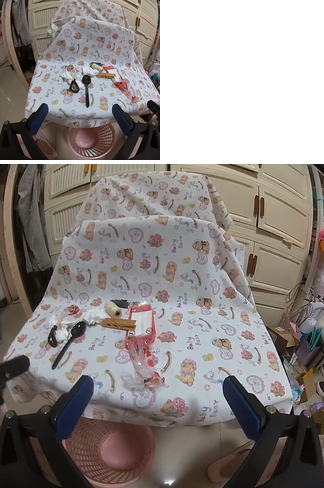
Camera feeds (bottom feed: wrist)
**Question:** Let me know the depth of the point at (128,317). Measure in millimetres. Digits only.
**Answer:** 309

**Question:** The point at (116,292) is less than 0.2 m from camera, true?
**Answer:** no

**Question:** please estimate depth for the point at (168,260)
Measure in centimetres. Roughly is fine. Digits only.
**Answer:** 31

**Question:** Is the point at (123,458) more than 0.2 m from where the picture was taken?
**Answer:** yes

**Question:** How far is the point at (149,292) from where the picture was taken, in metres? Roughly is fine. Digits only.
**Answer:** 0.35

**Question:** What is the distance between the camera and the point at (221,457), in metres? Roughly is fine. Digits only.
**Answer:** 0.37

